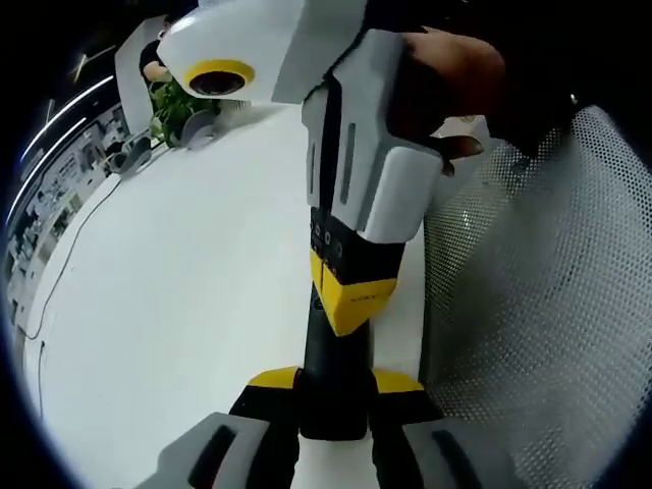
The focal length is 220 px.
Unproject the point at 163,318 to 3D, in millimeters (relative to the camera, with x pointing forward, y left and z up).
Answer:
(143, 157, -52)

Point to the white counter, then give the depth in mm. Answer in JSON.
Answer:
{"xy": [173, 306], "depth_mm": 151}

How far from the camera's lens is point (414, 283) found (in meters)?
0.162

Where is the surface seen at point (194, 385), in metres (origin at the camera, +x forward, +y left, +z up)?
(0.113, 0.105, -0.092)

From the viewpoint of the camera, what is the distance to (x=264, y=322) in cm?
14.7

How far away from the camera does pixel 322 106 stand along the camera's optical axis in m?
0.075

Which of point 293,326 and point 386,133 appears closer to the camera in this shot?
point 386,133

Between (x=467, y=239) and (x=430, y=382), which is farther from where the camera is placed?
(x=467, y=239)

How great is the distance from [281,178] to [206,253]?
13.6 centimetres

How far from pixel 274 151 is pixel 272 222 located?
184mm

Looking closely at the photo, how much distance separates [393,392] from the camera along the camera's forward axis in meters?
0.079

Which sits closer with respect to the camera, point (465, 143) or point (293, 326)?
point (465, 143)

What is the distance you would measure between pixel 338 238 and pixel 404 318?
0.316 ft

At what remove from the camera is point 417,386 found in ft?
0.267

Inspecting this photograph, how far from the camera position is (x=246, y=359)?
13.0cm

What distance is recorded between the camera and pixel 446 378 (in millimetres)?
115

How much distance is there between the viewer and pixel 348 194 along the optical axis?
62 mm

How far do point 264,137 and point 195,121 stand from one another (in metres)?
0.191
